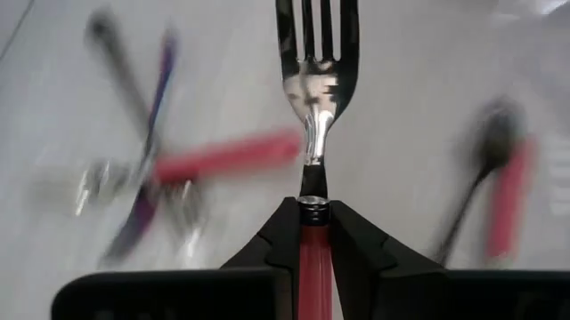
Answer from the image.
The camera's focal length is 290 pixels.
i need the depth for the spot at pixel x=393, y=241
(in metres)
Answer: 0.072 metres.
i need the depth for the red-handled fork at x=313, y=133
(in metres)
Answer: 0.115 metres.
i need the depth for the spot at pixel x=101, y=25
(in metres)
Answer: 0.221 metres.
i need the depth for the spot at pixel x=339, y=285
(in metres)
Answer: 0.089 metres.
